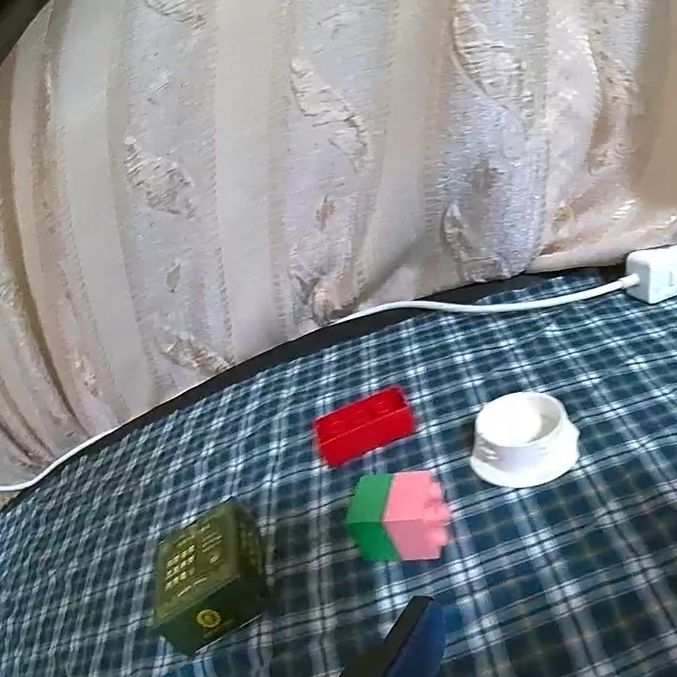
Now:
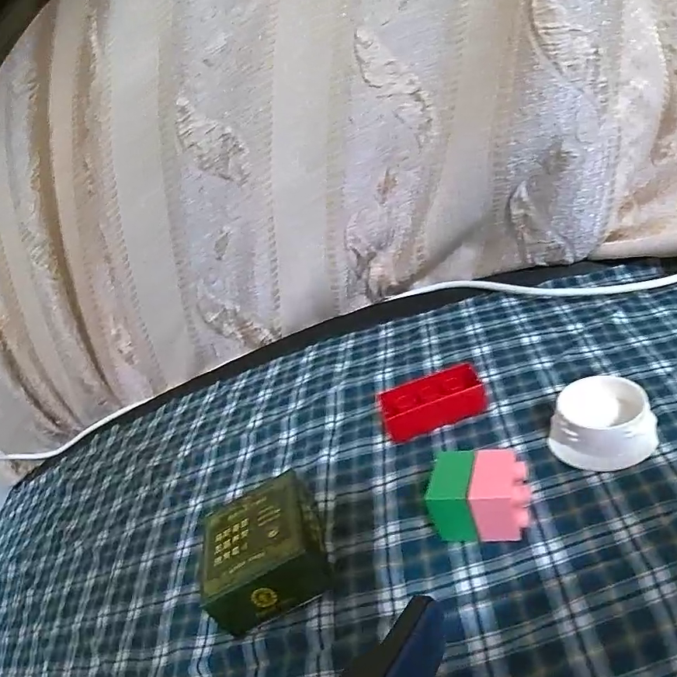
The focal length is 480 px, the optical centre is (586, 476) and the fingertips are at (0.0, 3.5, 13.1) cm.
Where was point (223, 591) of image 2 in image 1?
[173, 614]
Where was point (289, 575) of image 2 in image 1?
[228, 598]
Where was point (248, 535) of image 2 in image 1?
[193, 560]
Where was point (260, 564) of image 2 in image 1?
[203, 588]
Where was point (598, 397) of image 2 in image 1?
[520, 414]
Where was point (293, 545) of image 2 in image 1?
[230, 570]
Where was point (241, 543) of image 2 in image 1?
[188, 569]
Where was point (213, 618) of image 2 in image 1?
[168, 640]
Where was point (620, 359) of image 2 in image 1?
[548, 373]
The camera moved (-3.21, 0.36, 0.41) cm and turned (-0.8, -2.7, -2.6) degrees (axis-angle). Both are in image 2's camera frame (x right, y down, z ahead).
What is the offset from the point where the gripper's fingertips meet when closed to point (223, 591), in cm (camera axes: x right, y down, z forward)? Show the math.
Same point in image 1: (173, 614)
Lens distortion: too large to triangulate
Depth by eye ≈ 16.7 cm
Right of the camera ≈ -16.4 cm
Down from the camera ≈ 5.2 cm
Offset = (right, down, depth) - fingertips = (-16.4, 5.2, 16.7) - (0.0, 3.5, 13.1) = (-16.4, 1.7, 3.6) cm
Would the fingertips close on that exact spot? no
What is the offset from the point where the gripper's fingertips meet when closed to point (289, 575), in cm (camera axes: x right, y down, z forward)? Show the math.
Same point in image 1: (228, 598)
Lens distortion: too large to triangulate
Depth by eye ≈ 18.2 cm
Right of the camera ≈ -13.3 cm
Down from the camera ≈ 4.5 cm
Offset = (right, down, depth) - fingertips = (-13.3, 4.5, 18.2) - (0.0, 3.5, 13.1) = (-13.3, 1.0, 5.1) cm
Would the fingertips close on that exact spot? no
